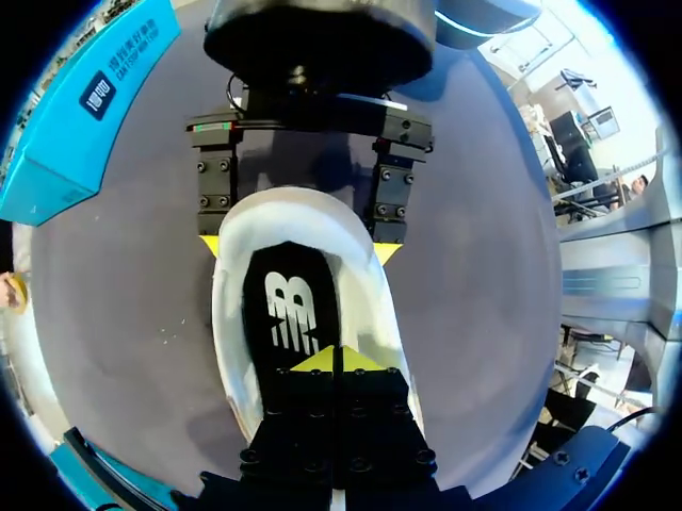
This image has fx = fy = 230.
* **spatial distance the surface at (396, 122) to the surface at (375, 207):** 1.9 in
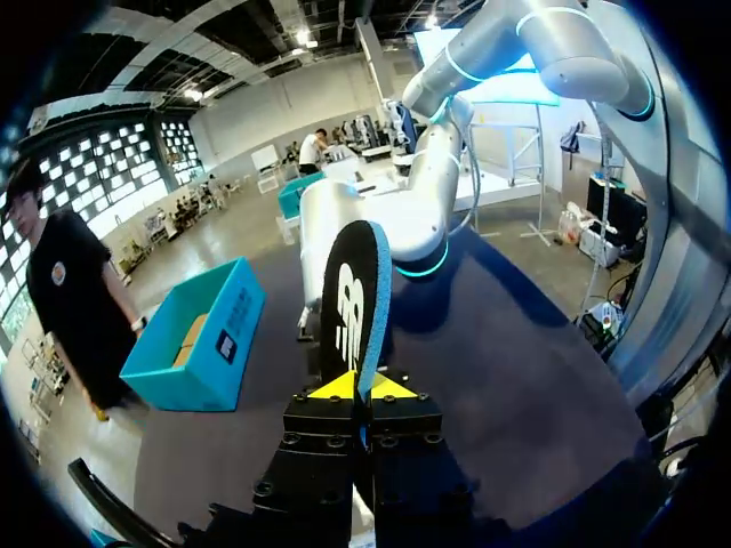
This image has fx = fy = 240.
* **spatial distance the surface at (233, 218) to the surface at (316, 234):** 244.7 in
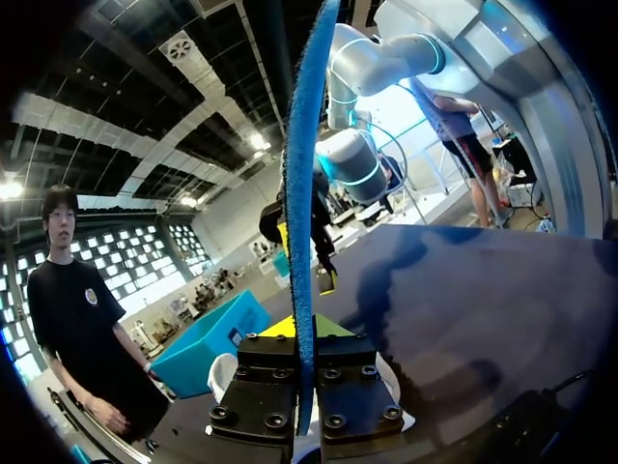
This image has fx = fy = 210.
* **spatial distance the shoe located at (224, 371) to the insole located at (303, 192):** 7.3 in
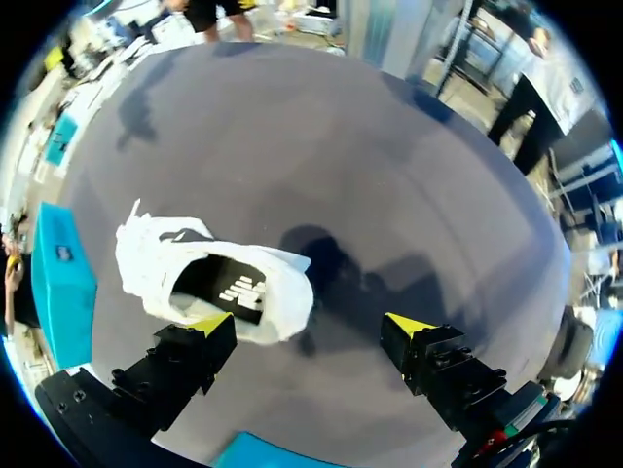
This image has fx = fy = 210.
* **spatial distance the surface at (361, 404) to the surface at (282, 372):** 4.6 in
